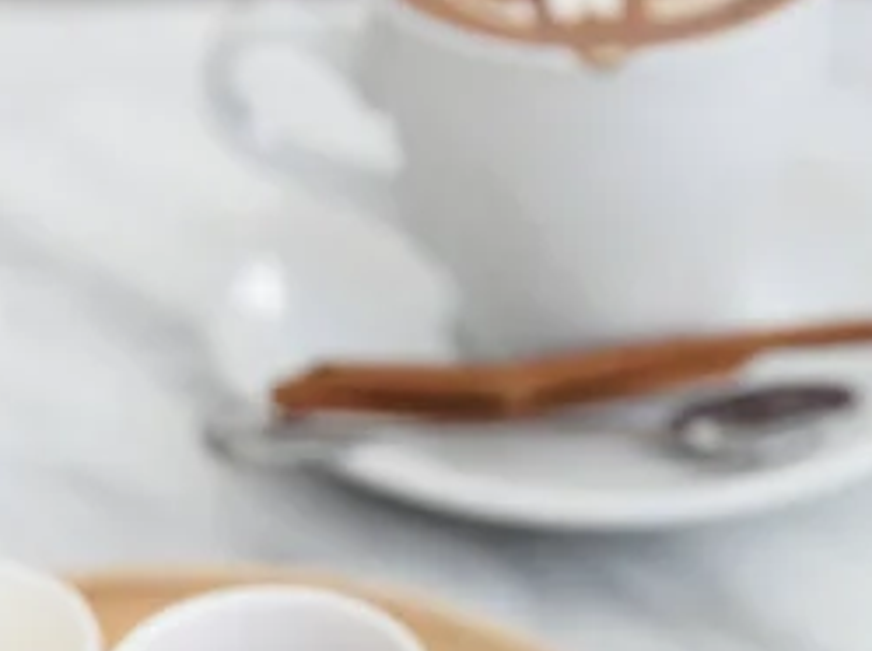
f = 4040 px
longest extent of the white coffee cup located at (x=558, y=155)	11 centimetres
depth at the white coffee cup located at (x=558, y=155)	73 centimetres
